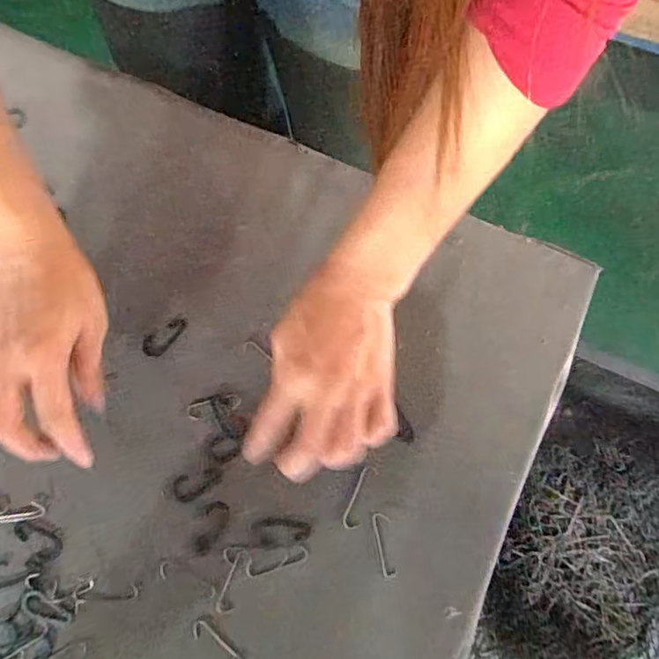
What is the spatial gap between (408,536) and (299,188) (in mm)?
274

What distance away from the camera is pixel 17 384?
1.076 ft

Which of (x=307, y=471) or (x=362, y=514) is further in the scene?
(x=362, y=514)

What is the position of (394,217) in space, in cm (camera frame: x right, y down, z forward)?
(3.6, -6.2, 30.6)

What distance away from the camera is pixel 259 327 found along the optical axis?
415 mm

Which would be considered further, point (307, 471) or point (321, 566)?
point (321, 566)

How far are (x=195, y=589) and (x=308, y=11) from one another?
458mm

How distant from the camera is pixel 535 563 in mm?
472

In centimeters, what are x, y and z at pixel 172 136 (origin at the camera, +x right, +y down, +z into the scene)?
(-12.7, -15.6, 44.6)

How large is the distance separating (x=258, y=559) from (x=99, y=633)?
116 millimetres

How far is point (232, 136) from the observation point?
0.448 meters

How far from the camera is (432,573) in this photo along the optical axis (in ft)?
1.233

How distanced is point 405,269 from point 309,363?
0.079 m

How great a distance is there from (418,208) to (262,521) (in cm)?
23.6

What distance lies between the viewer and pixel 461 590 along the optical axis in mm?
373

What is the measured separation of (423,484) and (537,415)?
97 millimetres

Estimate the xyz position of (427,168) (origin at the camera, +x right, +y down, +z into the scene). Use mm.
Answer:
(51, -84, 288)

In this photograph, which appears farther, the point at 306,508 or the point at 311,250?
the point at 311,250

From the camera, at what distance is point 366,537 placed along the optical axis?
38.0cm

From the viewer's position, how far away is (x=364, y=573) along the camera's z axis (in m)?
0.375

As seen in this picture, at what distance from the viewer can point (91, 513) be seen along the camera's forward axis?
1.276 ft
